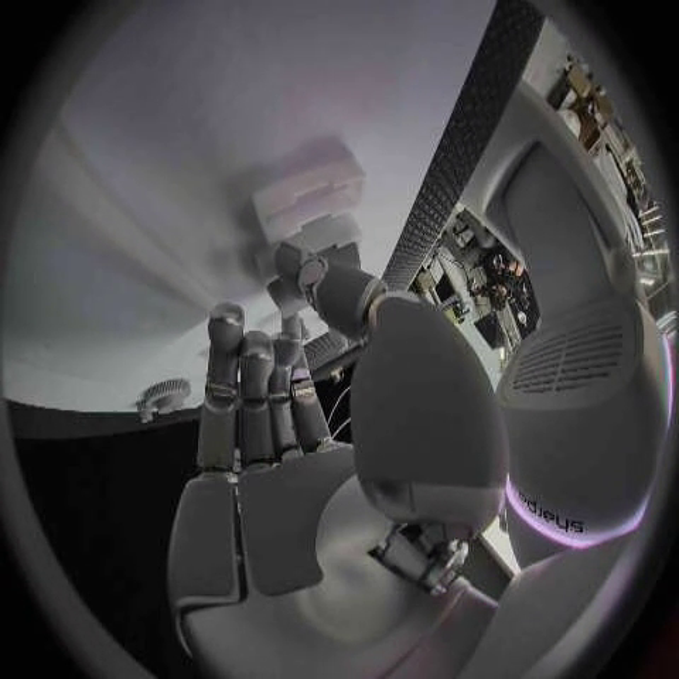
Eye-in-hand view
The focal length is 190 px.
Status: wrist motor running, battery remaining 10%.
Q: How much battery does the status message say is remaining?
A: The status message says 10% of the battery is remaining.
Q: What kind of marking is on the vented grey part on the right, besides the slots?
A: Dark lettering, appearing upside down
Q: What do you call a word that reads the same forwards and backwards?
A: A palindrome
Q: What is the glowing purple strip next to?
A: It is next to the dark lettering on the rounded grey robot part at the right.
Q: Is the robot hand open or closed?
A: Open, with fingers extended
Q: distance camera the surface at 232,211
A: about 7.3 cm
